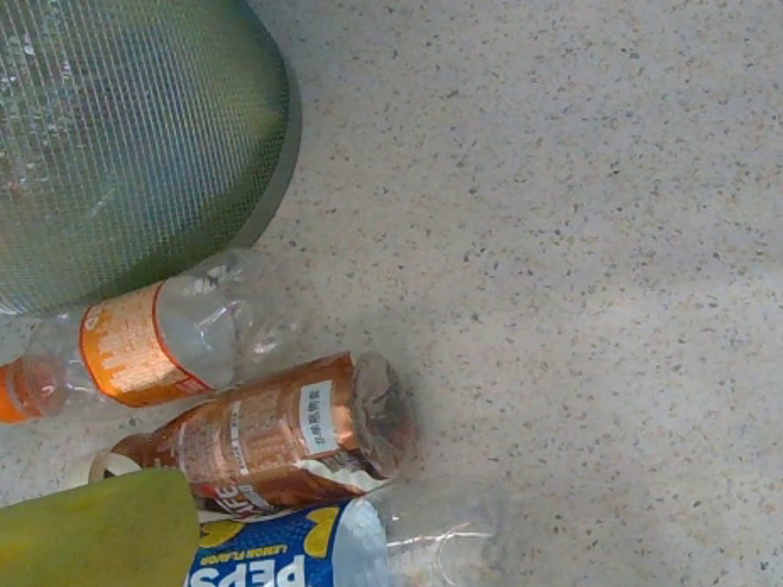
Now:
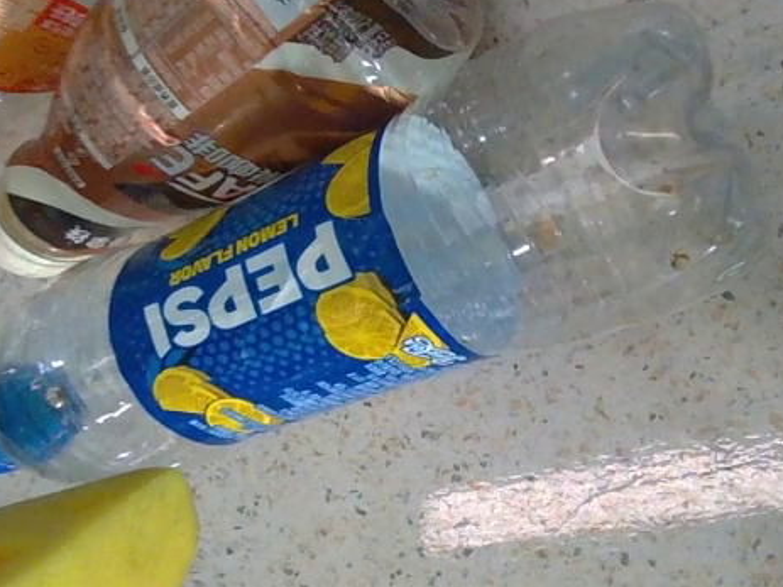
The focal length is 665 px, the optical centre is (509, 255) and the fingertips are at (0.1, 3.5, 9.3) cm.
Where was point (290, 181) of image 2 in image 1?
[285, 522]
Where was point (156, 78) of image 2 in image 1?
[240, 453]
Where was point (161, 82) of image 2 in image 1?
[242, 455]
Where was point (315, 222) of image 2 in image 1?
[295, 553]
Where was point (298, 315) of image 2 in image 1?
out of view
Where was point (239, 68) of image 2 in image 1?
[284, 462]
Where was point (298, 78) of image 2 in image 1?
[309, 473]
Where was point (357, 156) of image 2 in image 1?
[326, 521]
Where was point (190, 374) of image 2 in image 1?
out of view
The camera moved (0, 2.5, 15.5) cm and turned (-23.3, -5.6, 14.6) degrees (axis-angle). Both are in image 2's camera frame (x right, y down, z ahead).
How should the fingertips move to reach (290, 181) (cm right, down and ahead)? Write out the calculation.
In image 1: (285, 522)
Lens distortion: small
Corrected for the turn = (285, 522) rotated by (23.3, 5.6, -14.6) degrees = (404, 272)
Parallax in x = 404 - 290 = 114 px
Pixels from centre = 404 - 509 = -105 px
Depth = (focal length * move right - pixels from centre * move ahead) / parallax = (665 * 0 - (-105) * 15.5) / 114 = (0 - (-1627.5)) / 114 = 1627.5 / 114 = 14.3 cm
Right of the camera = (x - centre x) * depth / focal length = (290 - 509) * 14.3 / 665 = -4.7 cm
Down from the camera = (y - centre y) * depth / focal length = (181 - 255) * 14.3 / 665 = -1.6 cm
From the fingertips = (right, down, depth) - fingertips = (-4.7, -1.6, 14.3) - (0.1, 3.5, 9.3) = (-4.8, -5.1, 5.0) cm
Would the fingertips close on that exact spot? no
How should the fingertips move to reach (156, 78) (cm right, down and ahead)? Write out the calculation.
In image 1: (240, 453)
Lens distortion: small
Corrected for the turn = (240, 453) rotated by (23.3, 5.6, -14.6) degrees = (345, 226)
Parallax in x = 345 - 156 = 189 px
Pixels from centre = 345 - 509 = -164 px
Depth = (focal length * move right - pixels from centre * move ahead) / parallax = (665 * 0 - (-164) * 15.5) / 189 = (0 - (-2542)) / 189 = 2542 / 189 = 13.4 cm
Right of the camera = (x - centre x) * depth / focal length = (156 - 509) * 13.4 / 665 = -7.1 cm
Down from the camera = (y - centre y) * depth / focal length = (78 - 255) * 13.4 / 665 = -3.6 cm
From the fingertips = (right, down, depth) - fingertips = (-7.1, -3.6, 13.4) - (0.1, 3.5, 9.3) = (-7.2, -7.1, 4.1) cm
Would the fingertips close on that exact spot? no
